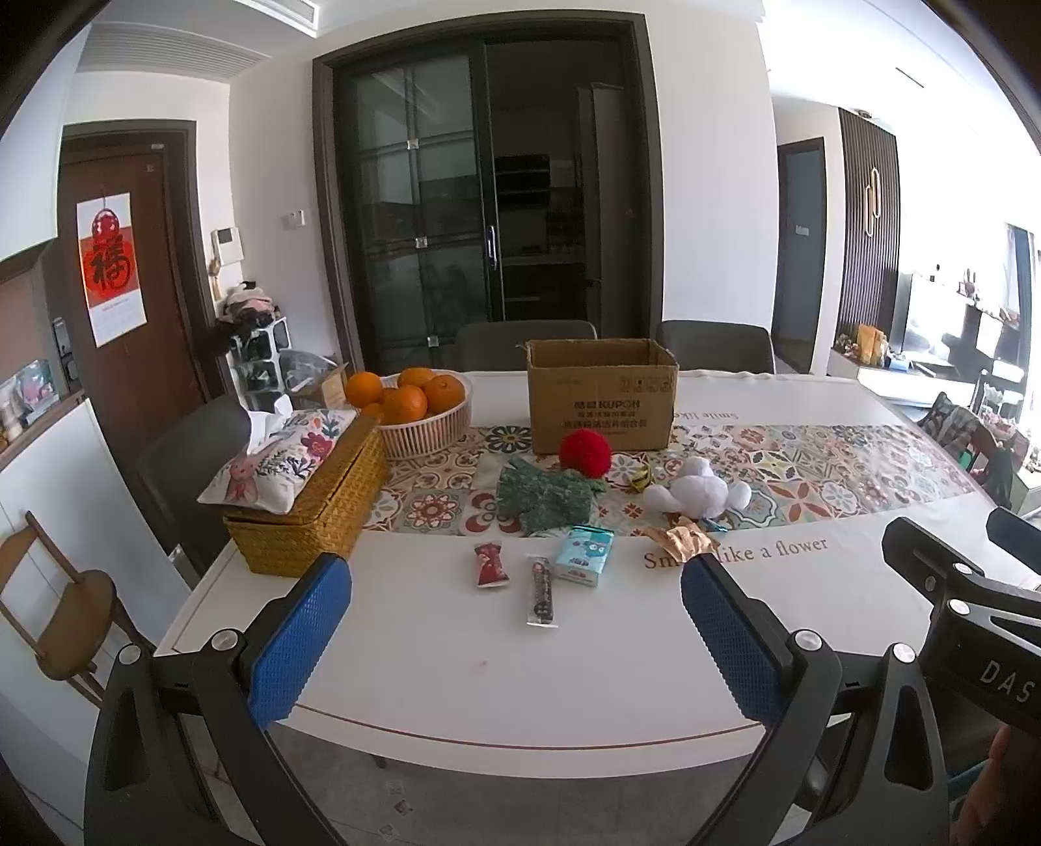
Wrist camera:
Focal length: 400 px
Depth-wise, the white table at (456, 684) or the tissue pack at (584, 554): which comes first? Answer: the white table
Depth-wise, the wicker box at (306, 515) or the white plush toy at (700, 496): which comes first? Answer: the wicker box
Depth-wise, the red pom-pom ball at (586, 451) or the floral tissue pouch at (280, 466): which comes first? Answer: the floral tissue pouch
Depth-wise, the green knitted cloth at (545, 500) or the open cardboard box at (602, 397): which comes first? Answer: the green knitted cloth
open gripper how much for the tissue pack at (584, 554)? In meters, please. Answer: 0.053 m
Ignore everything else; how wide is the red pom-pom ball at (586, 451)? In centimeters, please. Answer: 7.7 cm
